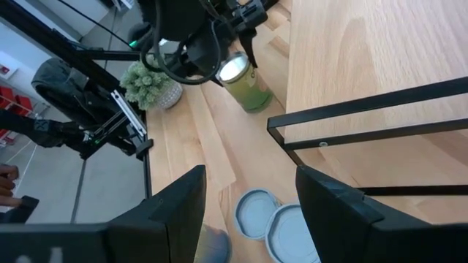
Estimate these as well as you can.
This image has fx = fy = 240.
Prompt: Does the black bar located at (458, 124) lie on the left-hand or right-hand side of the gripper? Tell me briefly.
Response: Right!

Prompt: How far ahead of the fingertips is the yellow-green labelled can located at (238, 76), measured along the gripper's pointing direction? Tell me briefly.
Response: 311 mm in the pointing direction.

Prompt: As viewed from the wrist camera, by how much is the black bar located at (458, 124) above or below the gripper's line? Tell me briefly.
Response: Estimate: 6 mm up.

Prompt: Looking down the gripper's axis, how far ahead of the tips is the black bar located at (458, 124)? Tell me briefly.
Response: About 54 mm along the axis.

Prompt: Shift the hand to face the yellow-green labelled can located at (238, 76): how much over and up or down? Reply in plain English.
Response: 2 mm left and 5 mm up to line up with the yellow-green labelled can located at (238, 76).

